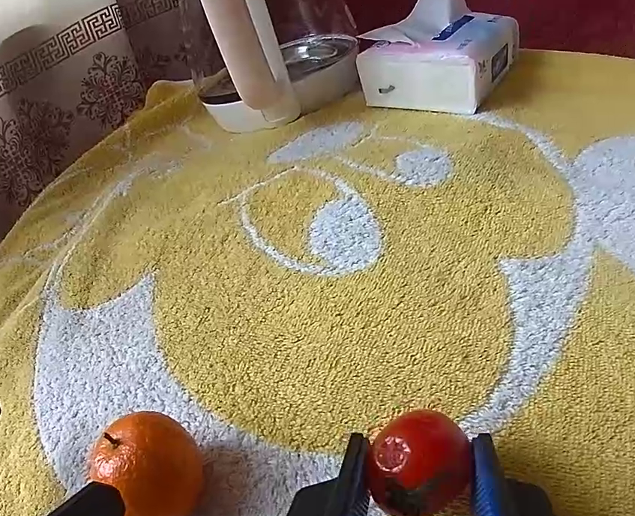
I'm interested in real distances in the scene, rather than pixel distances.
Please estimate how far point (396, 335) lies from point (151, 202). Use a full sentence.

The vector from point (396, 335) to point (151, 202) has a length of 22.4 cm.

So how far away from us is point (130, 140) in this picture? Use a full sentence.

The picture puts point (130, 140) at a depth of 43.5 cm.

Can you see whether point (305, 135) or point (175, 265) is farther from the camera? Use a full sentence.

Of point (305, 135) and point (175, 265), the more distant from the viewpoint is point (305, 135).

